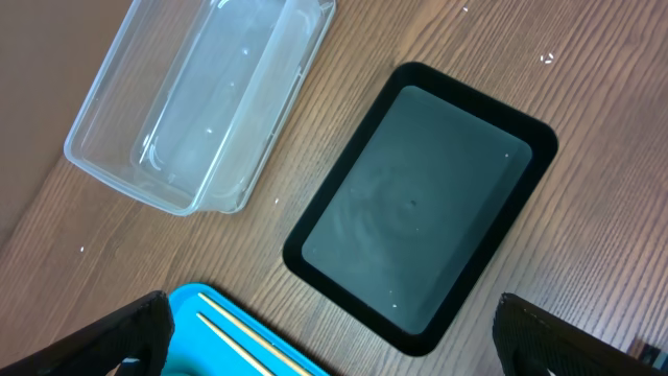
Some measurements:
Q: What distance along the pointing axis separates the jaws from the chopstick at x=212, y=303?
A: Still 24.6 cm.
Q: In which direction and by how much should the end effector translate sideways to align with the chopstick at x=212, y=303?
A: 14.8 cm left or so.
